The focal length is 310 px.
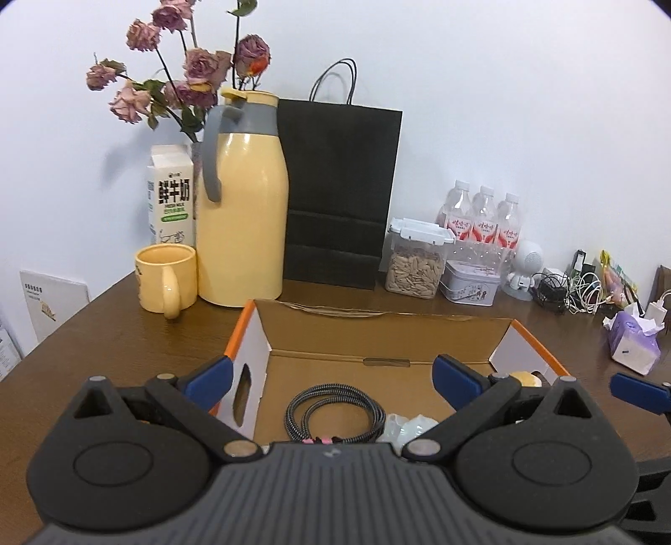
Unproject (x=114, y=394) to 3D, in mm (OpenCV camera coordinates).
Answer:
(-65, 34, 71)

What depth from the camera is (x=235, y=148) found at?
38.0cm

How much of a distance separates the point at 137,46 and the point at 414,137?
0.580 metres

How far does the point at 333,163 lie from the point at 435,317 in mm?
319

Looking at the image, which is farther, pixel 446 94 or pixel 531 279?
pixel 531 279

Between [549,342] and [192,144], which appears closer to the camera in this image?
[549,342]

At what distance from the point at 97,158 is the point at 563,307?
1.233 meters

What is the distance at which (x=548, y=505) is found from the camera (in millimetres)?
35

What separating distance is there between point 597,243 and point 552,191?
0.242 meters

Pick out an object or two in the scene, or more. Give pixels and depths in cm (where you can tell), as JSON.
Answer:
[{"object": "open cardboard box", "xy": [378, 331], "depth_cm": 35.7}, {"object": "matte black paper bag", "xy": [340, 193], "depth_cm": 53.4}, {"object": "braided black-and-grey cable", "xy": [336, 413]}, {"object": "small tin", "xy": [472, 281], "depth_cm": 56.0}, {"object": "yellow ceramic mug", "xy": [166, 283], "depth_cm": 35.8}, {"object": "milk carton", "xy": [172, 197], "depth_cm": 47.6}]

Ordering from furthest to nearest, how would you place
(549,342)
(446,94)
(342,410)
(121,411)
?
1. (446,94)
2. (549,342)
3. (342,410)
4. (121,411)

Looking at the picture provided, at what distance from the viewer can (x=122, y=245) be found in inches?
27.28

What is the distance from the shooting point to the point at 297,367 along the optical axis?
0.342m

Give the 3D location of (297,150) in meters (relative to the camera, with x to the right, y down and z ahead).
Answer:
(-0.062, -0.228, 0.517)

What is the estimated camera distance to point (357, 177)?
52.2cm

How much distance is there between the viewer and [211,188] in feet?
1.203

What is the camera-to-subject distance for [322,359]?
1.187 feet

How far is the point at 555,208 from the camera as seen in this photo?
629 mm
